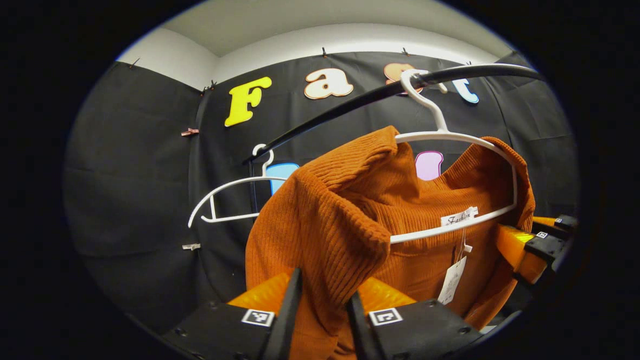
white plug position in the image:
not in frame
pixel of the black rail:
353,101
